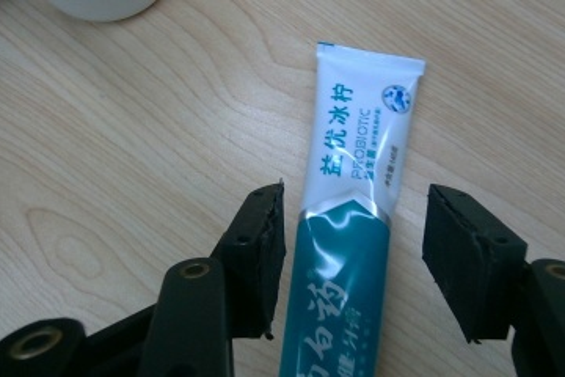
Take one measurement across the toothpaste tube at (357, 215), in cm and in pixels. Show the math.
Physical span ≈ 3.2 cm
Edge pixels: (302, 209), (389, 219)
Span in the image = √((389 - 302)² + (219 - 209)²) = 88 px
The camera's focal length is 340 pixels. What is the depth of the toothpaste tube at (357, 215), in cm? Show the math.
Distance = focal length · physical span / span in the image = 340 · 3.2 / 88 = 12.4 cm
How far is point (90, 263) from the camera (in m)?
0.143
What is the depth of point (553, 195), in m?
0.138
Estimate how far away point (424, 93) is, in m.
0.148
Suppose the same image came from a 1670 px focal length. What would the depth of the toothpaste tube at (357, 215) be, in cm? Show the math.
Distance = focal length · physical span / span in the image = 1670 · 3.2 / 88 = 60.7 cm
